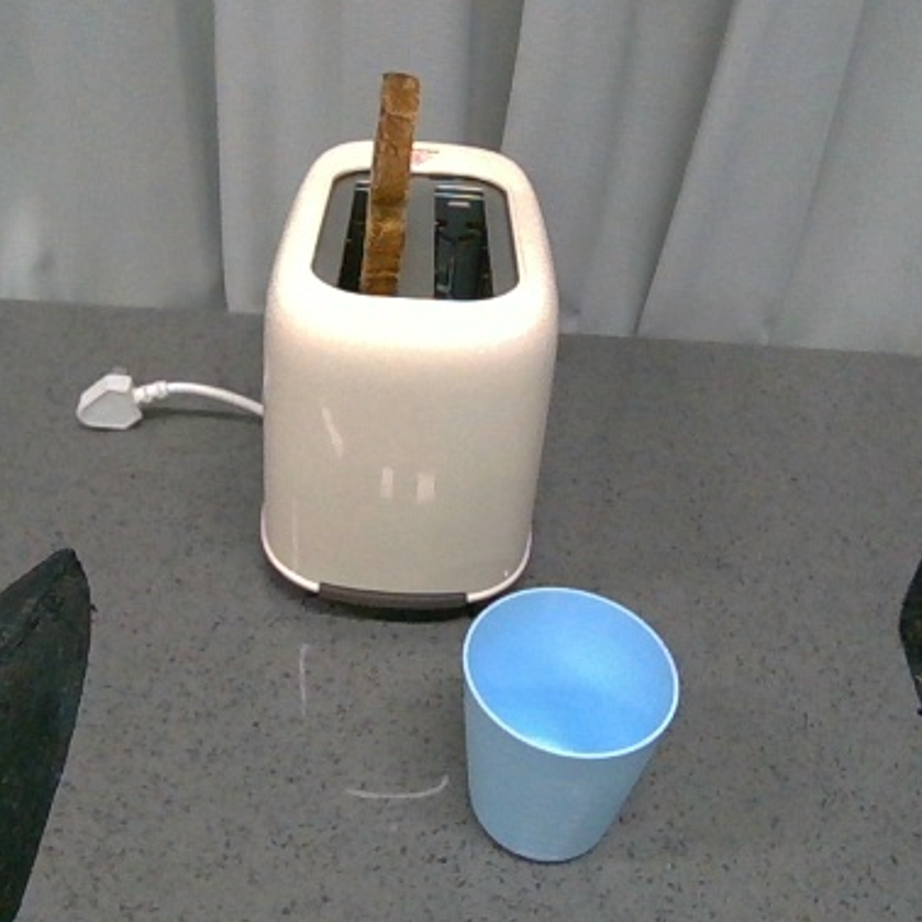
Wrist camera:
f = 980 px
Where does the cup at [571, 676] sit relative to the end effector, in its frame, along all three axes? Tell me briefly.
6.2 centimetres right, 22.4 centimetres down and 21.2 centimetres forward, relative to the hand.

